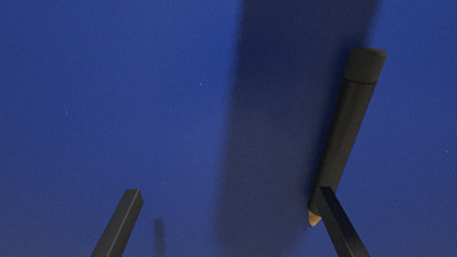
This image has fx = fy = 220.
how far from the marker are the gripper tips right now
A: 7.3 cm B: 15.4 cm C: 10.6 cm D: 5.1 cm

A

Work out how much the end effector should move sideways and vertically to point at the spot at (266, 235).
A: 3.5 cm to the right / 9.7 cm up B: 3.5 cm to the right / 9.7 cm down C: 3.5 cm to the left / 9.7 cm down D: 3.5 cm to the left / 9.7 cm up

B

How far should I advance the hand so its fingertips are level with the spot at (266, 235)?
A: 6.0 cm B: 4.0 cm

B

how far should the hand go to the side and up or down to be in front of the spot at (249, 150)
Use cm.

1.5 cm to the right / 0.1 cm up

Estimate the gripper-frame move that brings the fingertips to the spot at (293, 31).
A: 3.2 cm to the right / 7.5 cm down / 3.3 cm forward B: 3.2 cm to the left / 7.5 cm up / 3.3 cm forward C: 3.2 cm to the right / 7.5 cm up / 3.3 cm forward D: 3.2 cm to the left / 7.5 cm down / 3.3 cm forward

C

Quick check: fingertips to the spot at (249, 150), along the approach axis, how far?
A: 0.6 cm B: 2.0 cm C: 3.7 cm D: 1.1 cm

C

